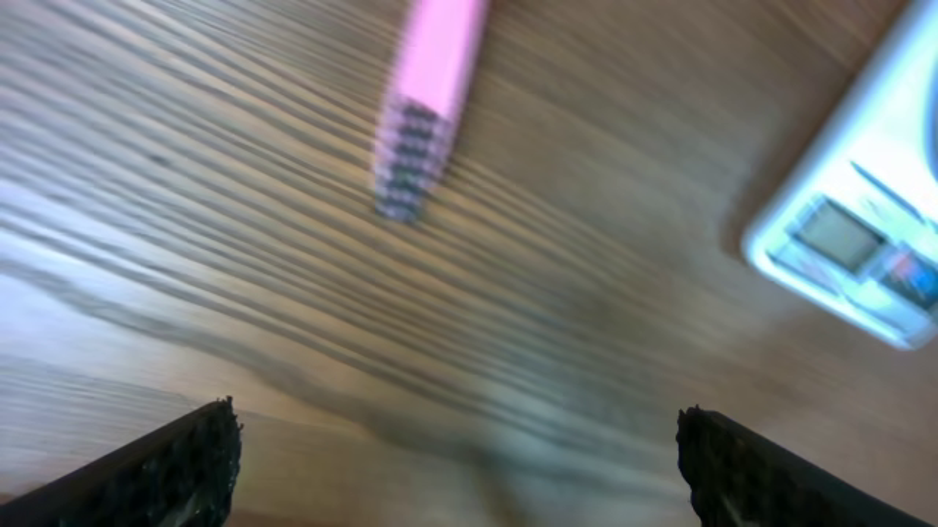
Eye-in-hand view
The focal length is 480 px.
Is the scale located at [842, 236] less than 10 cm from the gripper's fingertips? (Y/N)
N
